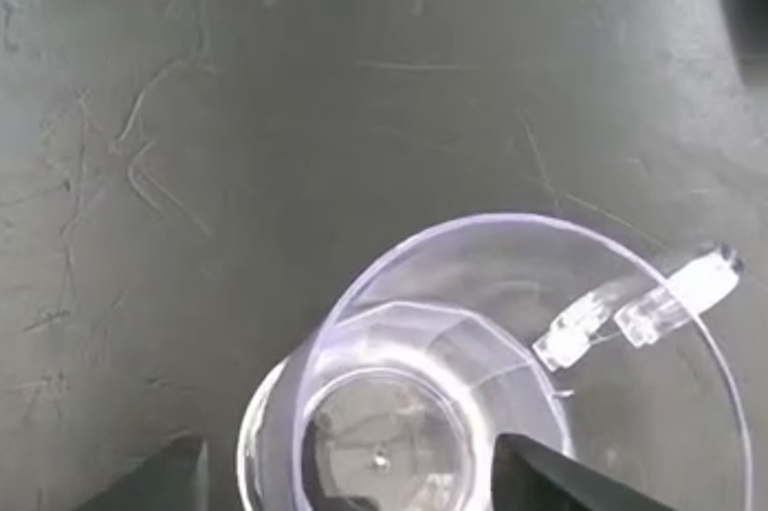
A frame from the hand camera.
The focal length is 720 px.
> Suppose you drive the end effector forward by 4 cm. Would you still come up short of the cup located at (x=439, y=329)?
yep
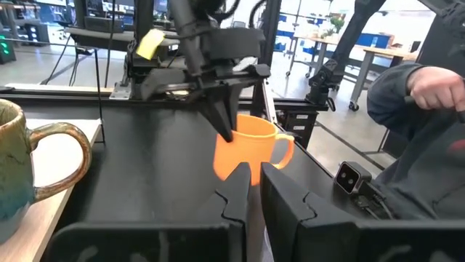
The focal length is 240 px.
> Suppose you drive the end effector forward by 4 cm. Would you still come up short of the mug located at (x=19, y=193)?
yep
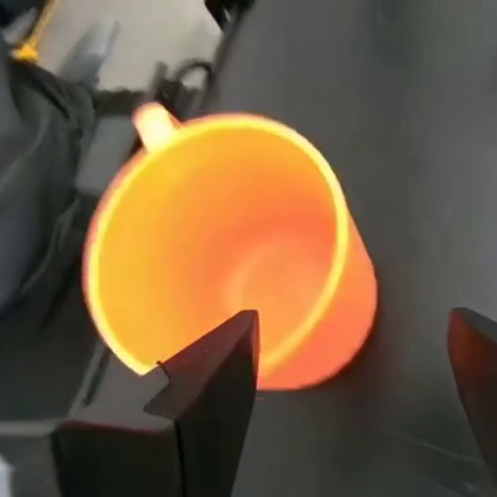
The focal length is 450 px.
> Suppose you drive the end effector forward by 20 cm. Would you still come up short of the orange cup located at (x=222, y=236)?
nope
